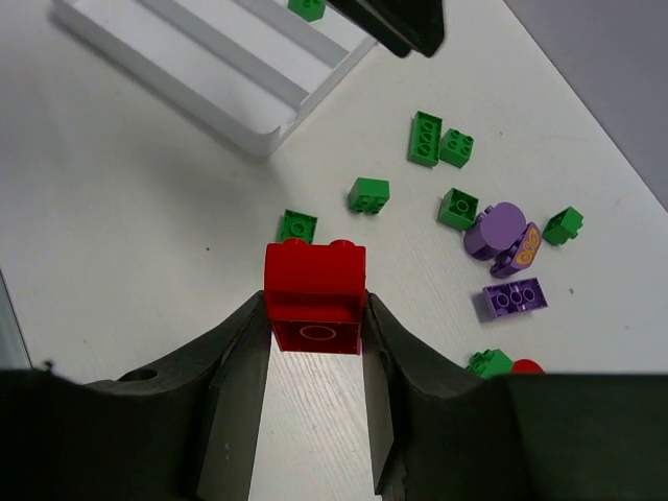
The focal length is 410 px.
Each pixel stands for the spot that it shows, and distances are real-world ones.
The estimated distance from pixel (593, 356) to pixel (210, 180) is 43 centimetres.
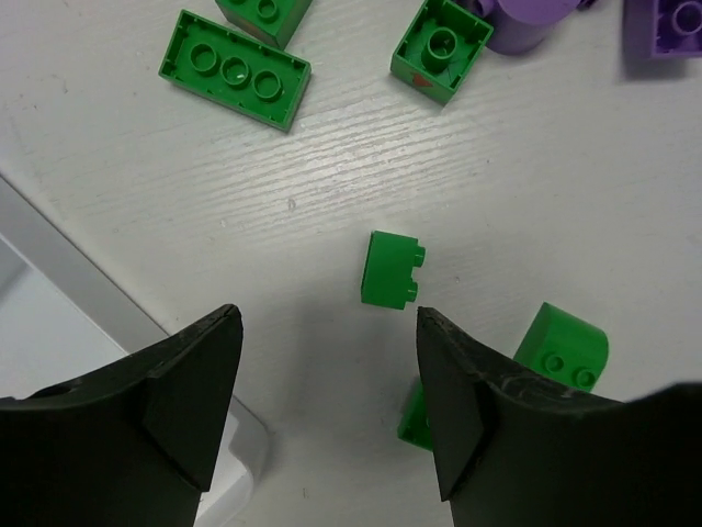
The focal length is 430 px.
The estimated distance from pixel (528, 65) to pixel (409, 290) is 12 centimetres.
